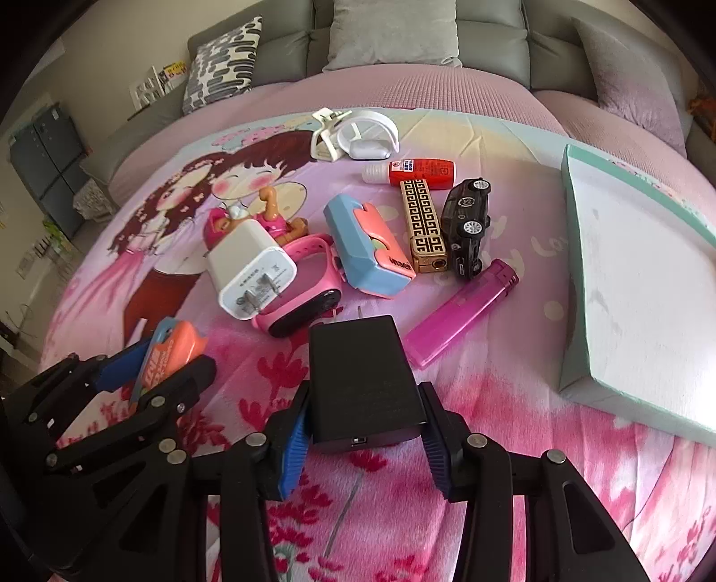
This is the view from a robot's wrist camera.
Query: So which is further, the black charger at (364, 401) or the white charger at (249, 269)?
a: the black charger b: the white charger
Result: b
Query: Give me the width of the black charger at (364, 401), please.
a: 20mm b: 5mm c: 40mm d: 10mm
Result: c
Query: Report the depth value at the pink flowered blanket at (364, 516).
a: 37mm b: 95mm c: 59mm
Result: b
